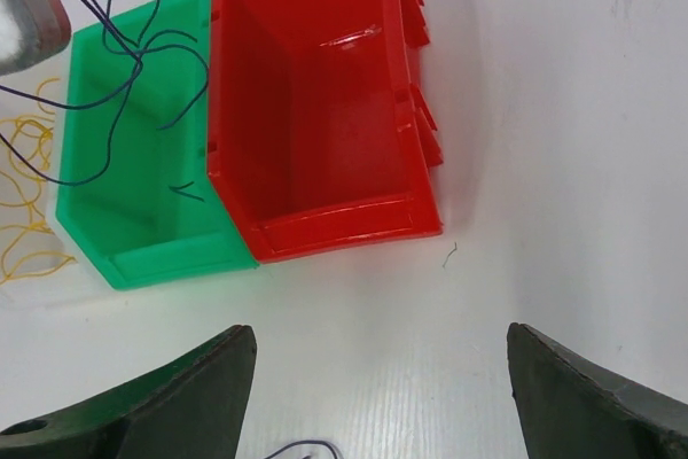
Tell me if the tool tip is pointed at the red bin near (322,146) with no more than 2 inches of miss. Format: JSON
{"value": false}
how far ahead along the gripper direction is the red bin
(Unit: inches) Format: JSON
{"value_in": 8.3}
